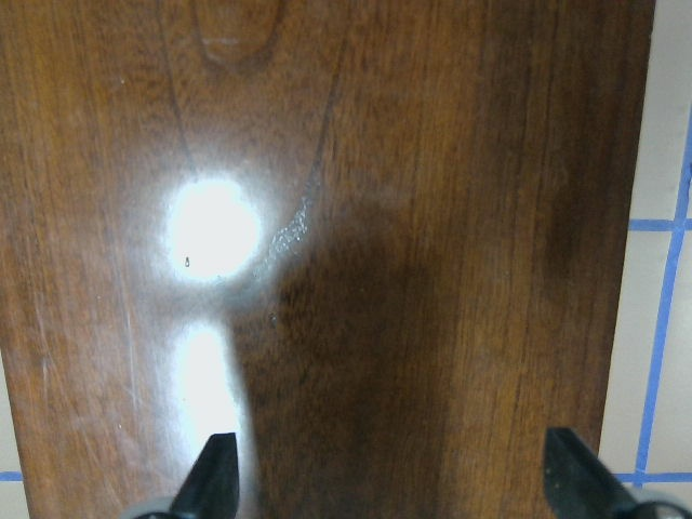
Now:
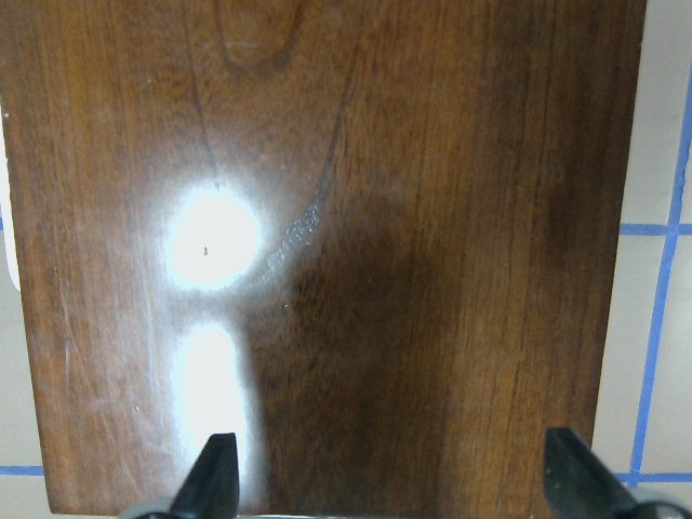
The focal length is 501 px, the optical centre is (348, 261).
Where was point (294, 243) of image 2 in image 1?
[281, 253]
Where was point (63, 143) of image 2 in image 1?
[32, 149]
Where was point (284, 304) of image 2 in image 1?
[272, 316]
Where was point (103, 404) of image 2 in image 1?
[84, 423]
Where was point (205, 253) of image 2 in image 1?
[187, 264]
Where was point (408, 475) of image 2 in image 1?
[405, 492]
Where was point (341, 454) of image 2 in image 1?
[334, 472]
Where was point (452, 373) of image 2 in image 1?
[450, 387]
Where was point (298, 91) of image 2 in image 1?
[283, 90]
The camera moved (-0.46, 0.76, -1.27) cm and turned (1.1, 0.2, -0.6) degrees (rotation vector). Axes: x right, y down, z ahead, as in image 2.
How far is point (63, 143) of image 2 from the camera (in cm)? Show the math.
In image 1: (32, 149)
Lens distortion: small
Corrected for the turn = (32, 149) rotated by (-1.1, -0.2, 0.6) degrees = (32, 156)
Disparity in x = 32 - 63 = -31 px
Pixels from centre = 32 - 348 = -316 px
Depth = (focal length * move right - pixels from centre * move ahead) / disparity = (501 * (-0.46) - (-316) * (-1.27)) / (-31) = (-230.46 - 401.32) / (-31) = -631.78 / (-31) = 20.4 cm
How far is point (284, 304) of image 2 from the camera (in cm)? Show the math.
In image 1: (272, 316)
Lens distortion: small
Corrected for the turn = (272, 316) rotated by (-1.1, -0.2, 0.6) degrees = (269, 325)
Disparity in y = 325 - 304 = 21 px
Pixels from centre = 325 - 261 = 64 px
Depth = (focal length * move down - pixels from centre * move ahead) / disparity = (501 * 0.76 - 64 * (-1.27)) / 21 = (380.76 - (-81.28)) / 21 = 462.04 / 21 = 22.0 cm
